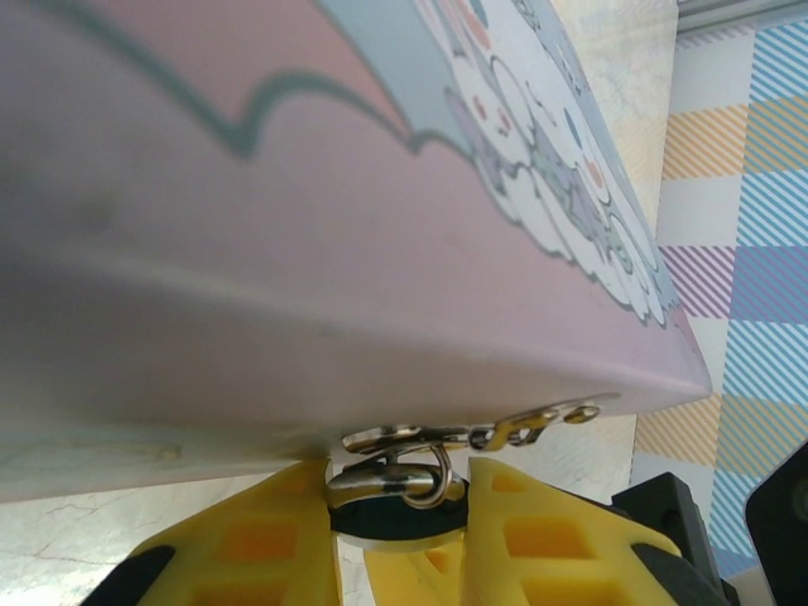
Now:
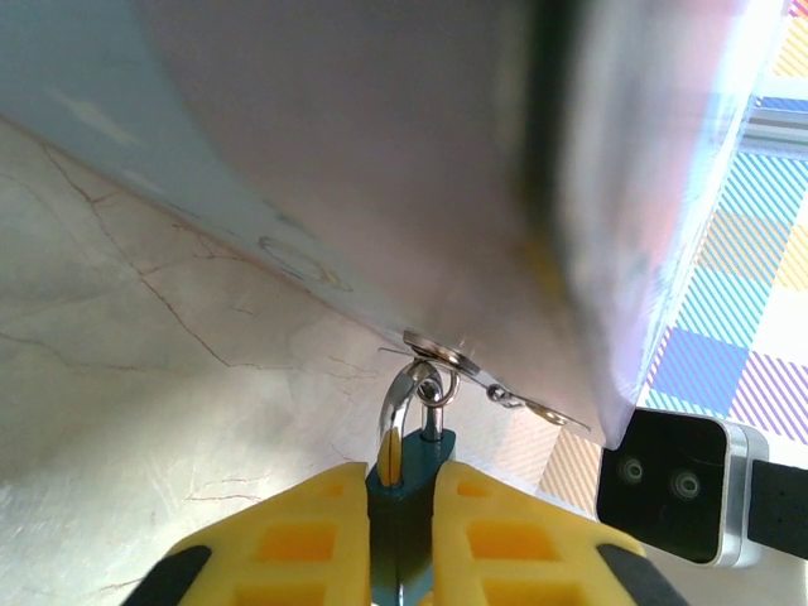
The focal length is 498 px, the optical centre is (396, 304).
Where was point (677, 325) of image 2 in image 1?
[739, 243]
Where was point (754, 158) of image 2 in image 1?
[777, 31]
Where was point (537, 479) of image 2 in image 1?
[629, 448]
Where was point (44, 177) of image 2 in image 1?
out of view
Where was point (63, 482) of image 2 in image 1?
out of view
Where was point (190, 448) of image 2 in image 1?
out of view
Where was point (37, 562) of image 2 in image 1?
out of view
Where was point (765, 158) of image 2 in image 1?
[791, 25]
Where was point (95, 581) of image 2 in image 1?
out of view
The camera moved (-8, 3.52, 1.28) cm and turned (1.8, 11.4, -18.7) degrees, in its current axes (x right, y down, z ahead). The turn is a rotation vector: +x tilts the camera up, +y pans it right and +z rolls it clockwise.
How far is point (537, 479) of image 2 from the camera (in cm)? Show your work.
Match in image 1: (629, 448)
Lens distortion: small
Without the rotation = (629, 448) rotated by (-1.8, -11.4, 18.7) degrees = (464, 504)
Parallax in x = 464 - 537 = -73 px
Pixels from centre = 464 - 396 = 68 px
Depth = (focal length · move right - pixels from centre · move ahead) / parallax = (498 · (-8) - 68 · 1.28) / (-73) = (-3984 - 87.04) / (-73) = -4071.04 / (-73) = 55.8 cm
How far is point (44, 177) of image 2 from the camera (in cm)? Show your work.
Match in image 1: out of view, so can't triangulate
Estimated depth ≈ 6.7 cm
